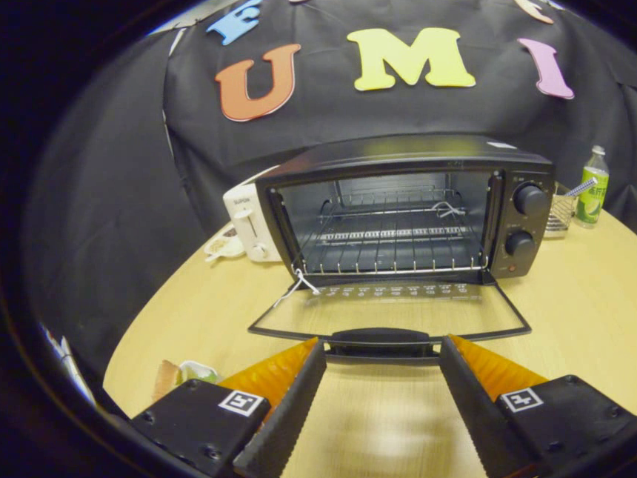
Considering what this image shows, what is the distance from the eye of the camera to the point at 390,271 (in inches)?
11.37

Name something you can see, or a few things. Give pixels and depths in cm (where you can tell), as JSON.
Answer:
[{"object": "black toaster oven", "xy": [412, 208]}, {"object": "white toaster", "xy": [248, 224], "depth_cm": 39.5}, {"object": "wooden table", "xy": [605, 312]}, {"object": "wire holder", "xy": [559, 213]}, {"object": "bare wire rack", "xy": [390, 245]}, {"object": "small dish", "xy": [224, 246], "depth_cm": 53.8}]

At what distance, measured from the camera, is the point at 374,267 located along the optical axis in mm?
300

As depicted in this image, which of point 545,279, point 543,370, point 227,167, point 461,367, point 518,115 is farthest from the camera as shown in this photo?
point 227,167

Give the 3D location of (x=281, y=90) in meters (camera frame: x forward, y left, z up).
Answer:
(0.596, 0.154, 0.520)

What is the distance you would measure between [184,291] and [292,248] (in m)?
0.319

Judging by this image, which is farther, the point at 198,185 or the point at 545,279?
the point at 198,185

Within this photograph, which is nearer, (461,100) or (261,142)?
(461,100)

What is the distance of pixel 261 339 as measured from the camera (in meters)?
0.281

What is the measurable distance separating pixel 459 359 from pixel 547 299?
0.219m

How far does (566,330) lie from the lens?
0.425ft

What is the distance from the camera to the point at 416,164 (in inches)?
7.23

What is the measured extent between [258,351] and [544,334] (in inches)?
13.30

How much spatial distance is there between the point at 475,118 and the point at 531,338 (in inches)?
25.11

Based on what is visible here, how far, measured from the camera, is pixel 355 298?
0.999ft

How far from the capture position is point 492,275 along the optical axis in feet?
0.736

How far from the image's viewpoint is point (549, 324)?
0.490 ft

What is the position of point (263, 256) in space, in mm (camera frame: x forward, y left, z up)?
(431, 103, -36)
